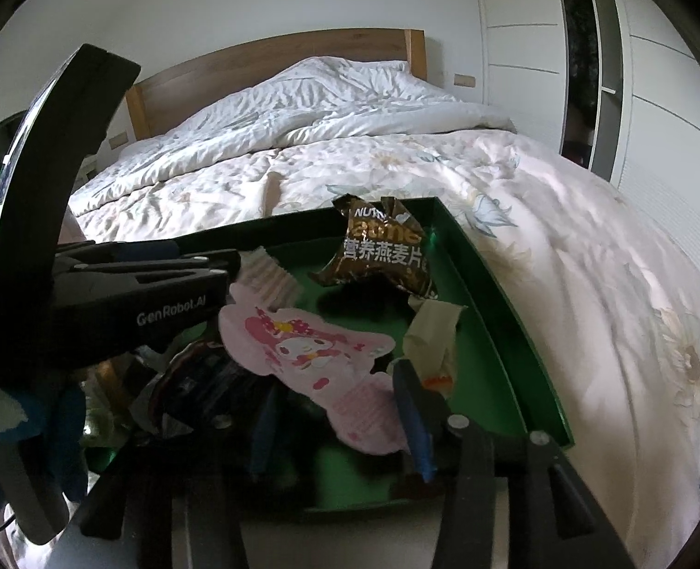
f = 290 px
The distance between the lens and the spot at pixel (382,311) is 187 millimetres.
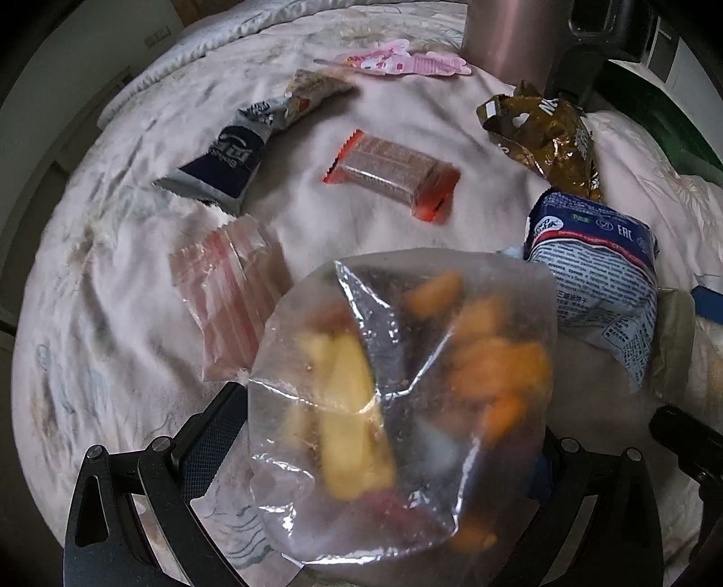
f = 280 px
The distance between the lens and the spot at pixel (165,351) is 103 millimetres.
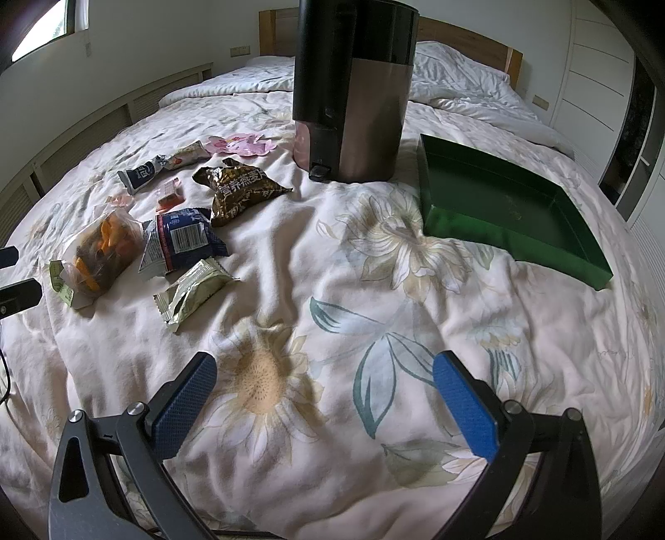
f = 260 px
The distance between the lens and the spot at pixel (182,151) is 297 millimetres.
